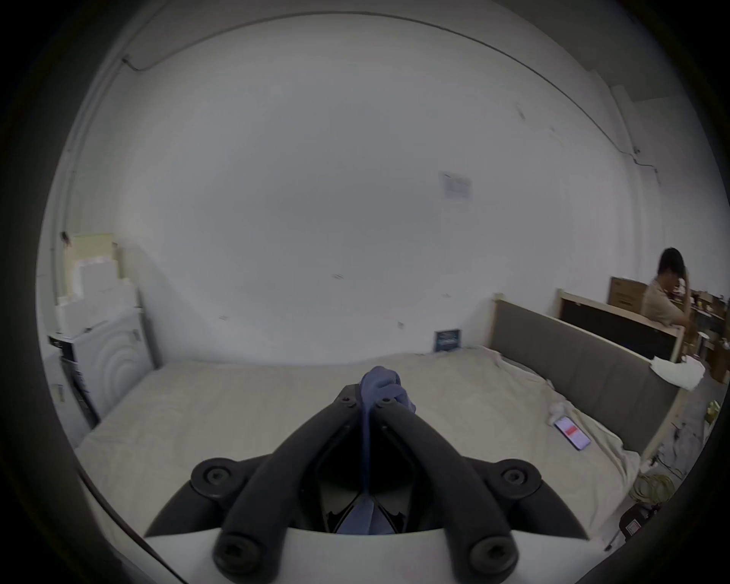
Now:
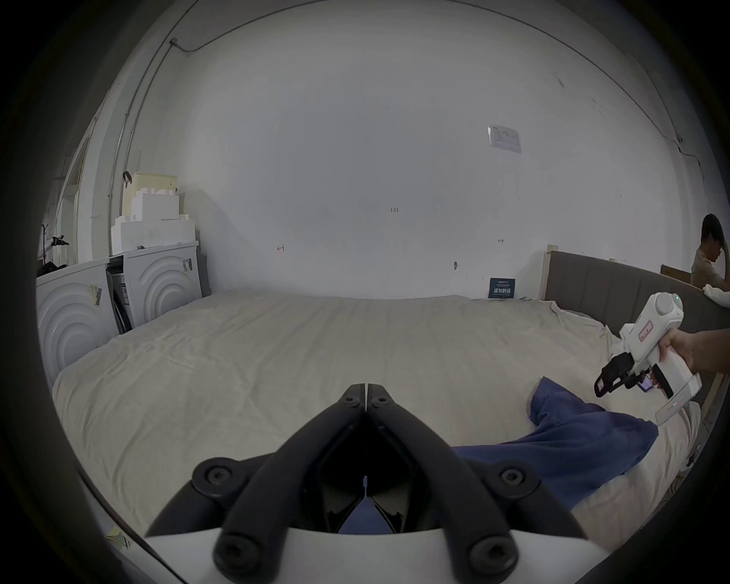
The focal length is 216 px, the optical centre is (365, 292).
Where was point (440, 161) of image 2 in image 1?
[382, 218]
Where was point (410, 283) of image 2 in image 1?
[355, 346]
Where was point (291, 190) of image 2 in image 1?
[227, 256]
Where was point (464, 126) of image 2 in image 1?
[410, 175]
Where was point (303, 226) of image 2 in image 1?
[243, 295]
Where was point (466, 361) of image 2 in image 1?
hidden
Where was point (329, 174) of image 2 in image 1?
[265, 239]
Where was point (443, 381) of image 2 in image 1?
hidden
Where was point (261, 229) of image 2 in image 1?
[201, 297]
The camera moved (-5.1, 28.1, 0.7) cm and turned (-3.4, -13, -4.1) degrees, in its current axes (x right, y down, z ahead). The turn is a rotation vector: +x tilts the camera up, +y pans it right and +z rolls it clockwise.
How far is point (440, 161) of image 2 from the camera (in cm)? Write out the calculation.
Same point in image 1: (382, 218)
Lens distortion: too large to triangulate
Depth ≈ 96.4 cm
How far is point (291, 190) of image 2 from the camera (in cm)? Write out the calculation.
Same point in image 1: (227, 256)
Lens distortion: too large to triangulate
Depth ≈ 108.0 cm
